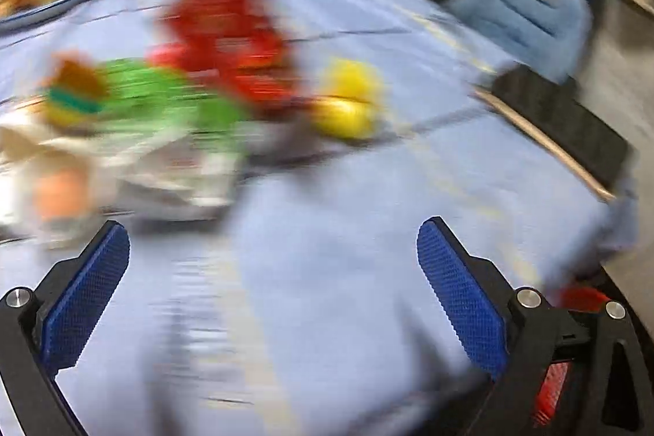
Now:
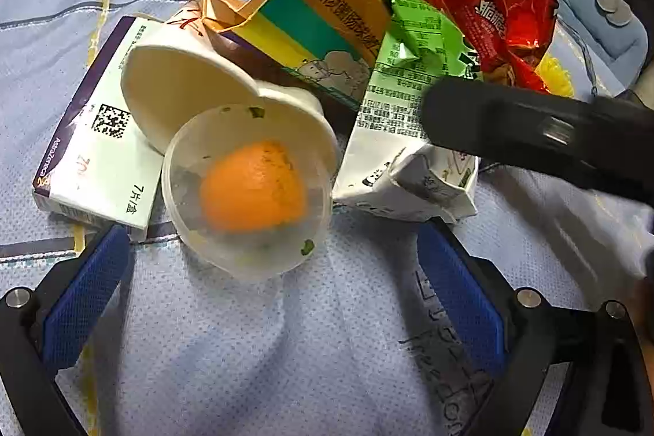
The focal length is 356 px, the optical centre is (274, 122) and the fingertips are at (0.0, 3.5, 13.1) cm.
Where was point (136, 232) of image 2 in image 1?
[14, 232]
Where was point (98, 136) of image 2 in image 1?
out of view
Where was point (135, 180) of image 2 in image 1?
[12, 203]
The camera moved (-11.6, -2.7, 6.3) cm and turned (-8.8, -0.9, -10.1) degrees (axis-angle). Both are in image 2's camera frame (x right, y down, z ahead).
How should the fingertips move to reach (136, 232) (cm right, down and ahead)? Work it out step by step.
Same point in image 1: (14, 232)
Lens distortion: too large to triangulate
Estimated depth ≈ 11.2 cm
Right of the camera ≈ -4.7 cm
Down from the camera ≈ 3.8 cm
From the fingertips = (right, down, depth) - fingertips = (-4.7, 3.8, 11.2) - (0.0, 3.5, 13.1) = (-4.7, 0.3, -1.9) cm
If I closed now, would that point be between the fingertips? maybe
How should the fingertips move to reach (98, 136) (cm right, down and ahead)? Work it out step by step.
Same point in image 1: out of view, so can't triangulate
Estimated depth ≈ 12.0 cm
Right of the camera ≈ -6.5 cm
Down from the camera ≈ 0.5 cm
From the fingertips = (right, down, depth) - fingertips = (-6.5, 0.5, 12.0) - (0.0, 3.5, 13.1) = (-6.5, -3.0, -1.1) cm
If I closed now, would that point be between the fingertips? no
